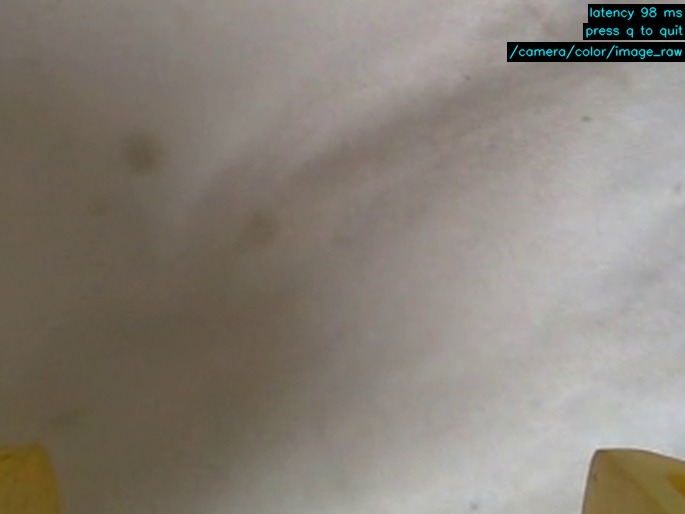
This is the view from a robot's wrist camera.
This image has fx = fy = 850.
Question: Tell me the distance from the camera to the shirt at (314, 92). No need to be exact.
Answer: 14 cm.

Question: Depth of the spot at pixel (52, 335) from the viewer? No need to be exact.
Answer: 12 cm.

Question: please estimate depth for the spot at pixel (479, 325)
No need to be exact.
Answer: 15 cm.

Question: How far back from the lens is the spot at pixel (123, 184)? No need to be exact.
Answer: 13 cm.

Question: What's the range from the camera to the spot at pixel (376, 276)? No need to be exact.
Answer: 14 cm.

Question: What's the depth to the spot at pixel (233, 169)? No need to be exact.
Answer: 13 cm.

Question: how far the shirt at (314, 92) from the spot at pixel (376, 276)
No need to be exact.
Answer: 3 cm.

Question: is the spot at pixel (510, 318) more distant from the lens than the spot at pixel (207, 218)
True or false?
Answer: True.

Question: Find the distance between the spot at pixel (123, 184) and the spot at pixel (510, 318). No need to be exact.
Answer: 7 cm.

